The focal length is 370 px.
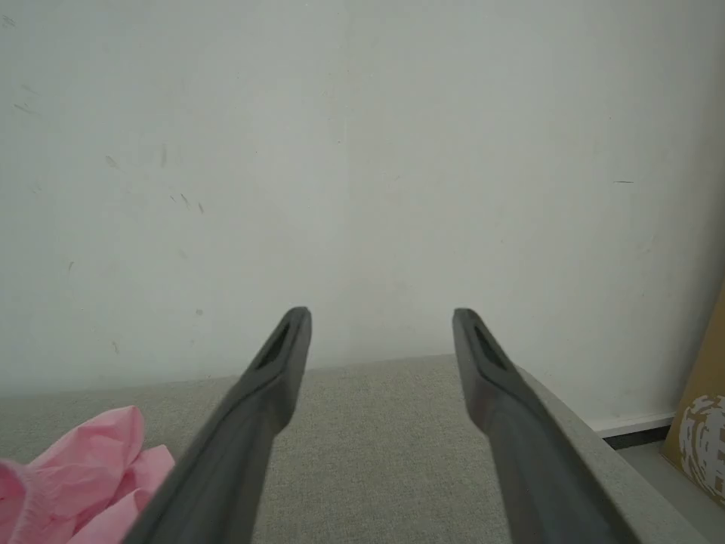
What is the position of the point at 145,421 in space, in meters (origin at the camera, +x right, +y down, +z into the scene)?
(-0.217, 0.149, 0.376)

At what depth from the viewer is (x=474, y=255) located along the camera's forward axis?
572mm

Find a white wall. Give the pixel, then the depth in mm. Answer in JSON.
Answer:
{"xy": [356, 152], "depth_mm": 495}

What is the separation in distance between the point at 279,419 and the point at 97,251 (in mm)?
532

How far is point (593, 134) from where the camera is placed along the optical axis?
1.721ft

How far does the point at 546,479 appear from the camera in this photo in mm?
59

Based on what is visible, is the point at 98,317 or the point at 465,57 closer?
the point at 465,57

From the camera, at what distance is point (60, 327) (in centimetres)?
52.8

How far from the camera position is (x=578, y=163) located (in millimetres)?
538

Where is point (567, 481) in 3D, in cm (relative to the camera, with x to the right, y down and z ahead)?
(3.3, 3.4, 5.7)

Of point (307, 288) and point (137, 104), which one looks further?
point (307, 288)

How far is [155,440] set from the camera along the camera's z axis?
13.56 inches

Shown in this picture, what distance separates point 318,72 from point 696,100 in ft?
1.884

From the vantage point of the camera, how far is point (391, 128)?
490mm

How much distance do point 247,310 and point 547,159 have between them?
49.8cm

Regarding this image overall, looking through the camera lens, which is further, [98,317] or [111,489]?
[98,317]

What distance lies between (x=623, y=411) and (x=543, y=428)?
35.20 inches

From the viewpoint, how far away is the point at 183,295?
535 millimetres
